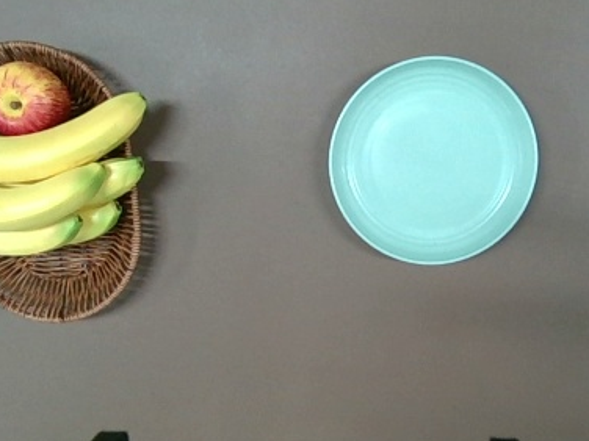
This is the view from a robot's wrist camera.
Q: The pale mint-green plate less wide than 43 cm?
A: Yes.
